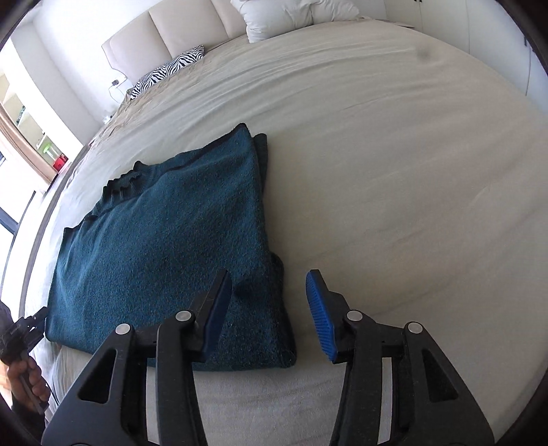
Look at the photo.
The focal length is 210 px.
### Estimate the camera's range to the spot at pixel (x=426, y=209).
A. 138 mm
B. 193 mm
A

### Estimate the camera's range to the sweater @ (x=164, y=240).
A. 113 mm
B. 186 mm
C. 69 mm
B

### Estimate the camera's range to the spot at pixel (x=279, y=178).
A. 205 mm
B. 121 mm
A

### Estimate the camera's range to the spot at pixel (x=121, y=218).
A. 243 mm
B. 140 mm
A

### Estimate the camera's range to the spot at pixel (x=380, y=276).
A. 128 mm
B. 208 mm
A

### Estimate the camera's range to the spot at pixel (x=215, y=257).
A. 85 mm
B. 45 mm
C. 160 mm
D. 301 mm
C

